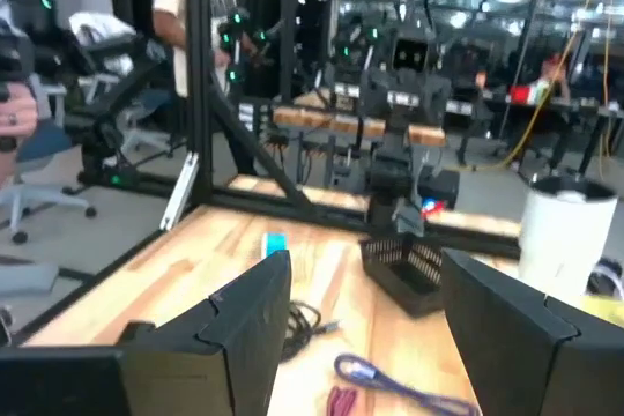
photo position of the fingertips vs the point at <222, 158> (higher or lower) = lower
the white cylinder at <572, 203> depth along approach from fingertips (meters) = 0.334
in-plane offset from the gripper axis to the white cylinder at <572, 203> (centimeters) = right by 27.4 / down by 10.1
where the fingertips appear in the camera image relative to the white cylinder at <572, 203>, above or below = below
